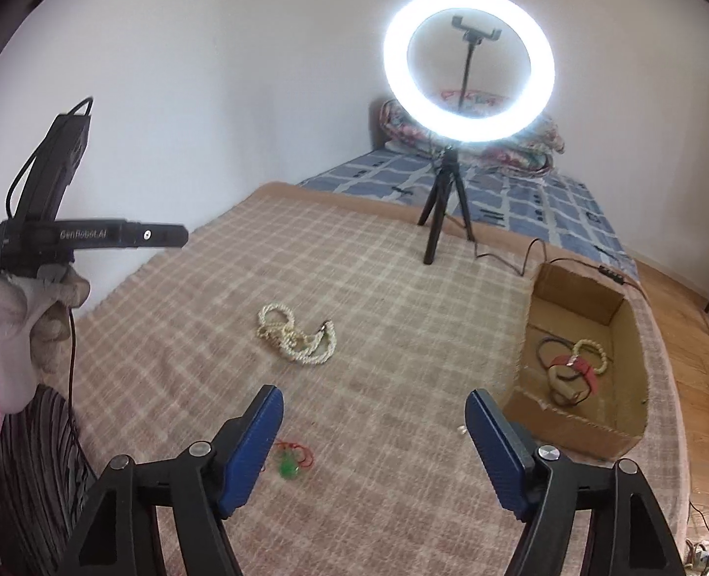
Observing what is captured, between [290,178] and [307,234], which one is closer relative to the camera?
[307,234]

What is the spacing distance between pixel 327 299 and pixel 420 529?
31.2cm

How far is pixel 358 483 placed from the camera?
22.7 cm

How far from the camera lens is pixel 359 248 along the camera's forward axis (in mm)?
532

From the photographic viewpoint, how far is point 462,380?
311 mm

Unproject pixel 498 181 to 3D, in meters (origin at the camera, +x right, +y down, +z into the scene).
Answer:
(0.514, -0.395, 0.971)

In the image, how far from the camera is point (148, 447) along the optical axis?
241 millimetres

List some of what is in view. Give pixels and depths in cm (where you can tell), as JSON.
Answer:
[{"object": "bead bracelet", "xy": [590, 353]}, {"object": "cardboard box", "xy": [570, 424], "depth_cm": 20.2}]

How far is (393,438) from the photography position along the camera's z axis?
26.2 cm

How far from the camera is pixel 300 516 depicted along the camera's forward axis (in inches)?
7.98

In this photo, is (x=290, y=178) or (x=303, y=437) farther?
(x=290, y=178)

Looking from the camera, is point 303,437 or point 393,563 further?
point 303,437

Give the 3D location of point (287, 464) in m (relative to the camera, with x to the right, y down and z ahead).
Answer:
(-0.064, 0.161, 0.242)

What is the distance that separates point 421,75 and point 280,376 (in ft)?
5.476

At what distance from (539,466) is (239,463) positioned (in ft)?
0.272

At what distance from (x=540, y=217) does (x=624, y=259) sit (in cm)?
27.7

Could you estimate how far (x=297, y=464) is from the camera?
0.796ft

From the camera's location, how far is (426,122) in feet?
1.397
